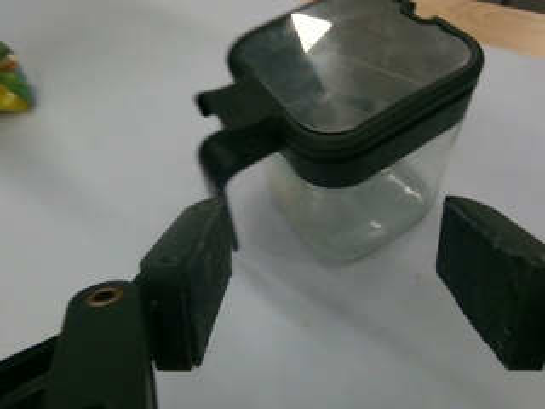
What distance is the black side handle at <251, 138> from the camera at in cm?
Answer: About 12cm.
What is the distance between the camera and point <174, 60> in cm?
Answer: About 29cm.
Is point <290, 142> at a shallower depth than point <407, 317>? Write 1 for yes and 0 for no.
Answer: 1
